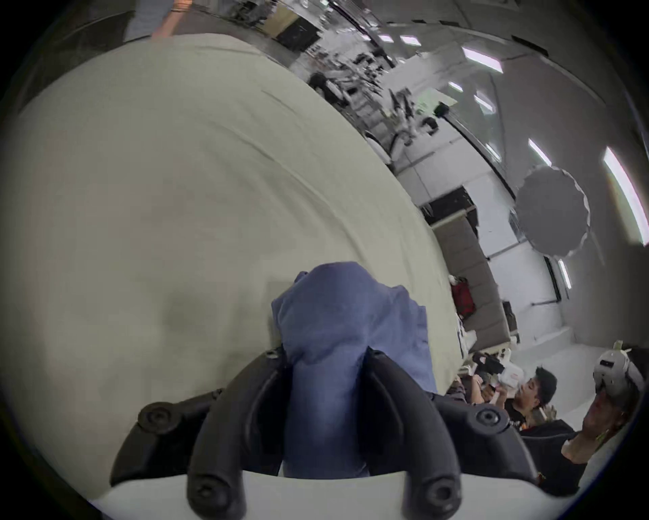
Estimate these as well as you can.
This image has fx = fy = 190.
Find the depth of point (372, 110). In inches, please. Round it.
about 118 in
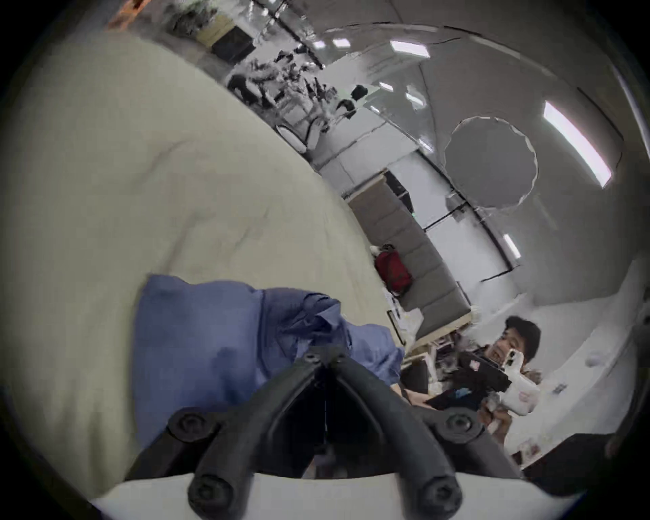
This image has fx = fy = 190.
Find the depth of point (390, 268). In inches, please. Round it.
about 39 in
